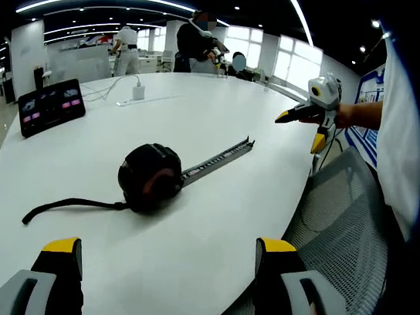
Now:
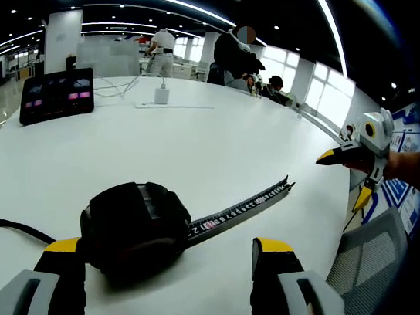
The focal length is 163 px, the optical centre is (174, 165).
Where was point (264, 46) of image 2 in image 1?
[227, 27]
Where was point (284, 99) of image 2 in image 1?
[250, 75]
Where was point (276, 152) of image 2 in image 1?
[240, 122]
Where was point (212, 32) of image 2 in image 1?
[173, 21]
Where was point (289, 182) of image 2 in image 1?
[250, 140]
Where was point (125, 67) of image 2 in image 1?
[94, 69]
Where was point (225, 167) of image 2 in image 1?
[198, 137]
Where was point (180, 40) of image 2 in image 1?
[142, 33]
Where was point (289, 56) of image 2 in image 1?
[252, 33]
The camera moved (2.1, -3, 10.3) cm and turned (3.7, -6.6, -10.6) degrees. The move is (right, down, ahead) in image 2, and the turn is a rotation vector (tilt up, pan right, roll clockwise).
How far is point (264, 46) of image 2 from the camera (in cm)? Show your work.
Same point in image 1: (227, 27)
Lens distortion: too large to triangulate
Depth by eye ≈ 393.1 cm
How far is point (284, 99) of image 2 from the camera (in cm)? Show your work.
Same point in image 1: (250, 75)
Lens distortion: too large to triangulate
Depth by eye ≈ 154.1 cm
